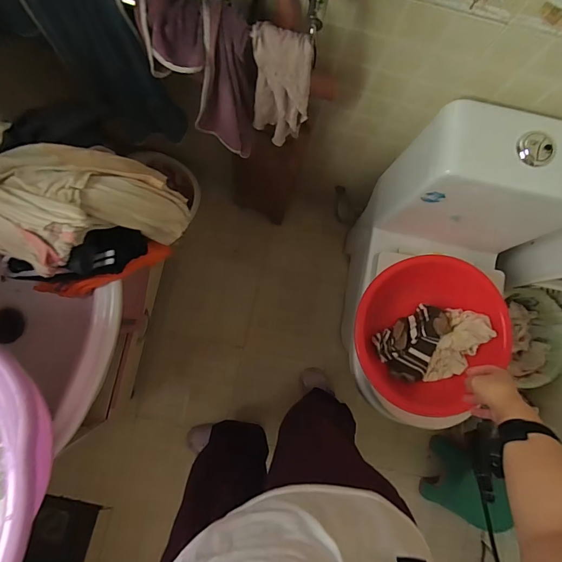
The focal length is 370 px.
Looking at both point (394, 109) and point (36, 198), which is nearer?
point (36, 198)

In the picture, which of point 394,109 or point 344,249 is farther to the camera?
point 344,249

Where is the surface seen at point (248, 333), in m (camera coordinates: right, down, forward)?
(-0.110, 0.180, 1.278)

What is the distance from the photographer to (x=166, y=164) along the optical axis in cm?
121.3

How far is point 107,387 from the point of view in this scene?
3.247ft

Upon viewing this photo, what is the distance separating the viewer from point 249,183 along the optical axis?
1202 millimetres

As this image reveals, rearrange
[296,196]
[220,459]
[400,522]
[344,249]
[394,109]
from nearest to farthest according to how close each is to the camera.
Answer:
[400,522] → [394,109] → [220,459] → [296,196] → [344,249]

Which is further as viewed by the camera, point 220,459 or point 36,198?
point 220,459

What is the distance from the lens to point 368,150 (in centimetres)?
97.6

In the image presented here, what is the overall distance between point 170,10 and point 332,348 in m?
1.011

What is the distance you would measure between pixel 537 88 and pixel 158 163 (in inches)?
39.63

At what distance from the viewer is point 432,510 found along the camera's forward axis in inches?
45.71

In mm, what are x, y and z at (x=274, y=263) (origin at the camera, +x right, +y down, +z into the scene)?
(-23, -58, 1267)

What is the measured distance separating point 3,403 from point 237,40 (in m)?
0.530

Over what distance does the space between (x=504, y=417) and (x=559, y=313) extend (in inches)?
30.77

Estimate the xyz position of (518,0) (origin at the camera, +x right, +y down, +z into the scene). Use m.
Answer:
(0.328, -0.388, 0.518)

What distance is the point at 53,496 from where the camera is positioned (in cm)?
112.0

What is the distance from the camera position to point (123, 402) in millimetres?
1145

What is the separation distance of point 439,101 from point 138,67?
569mm

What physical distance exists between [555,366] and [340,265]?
2.237ft

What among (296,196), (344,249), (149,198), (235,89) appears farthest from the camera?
(344,249)

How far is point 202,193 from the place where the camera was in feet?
4.020

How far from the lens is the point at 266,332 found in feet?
4.171
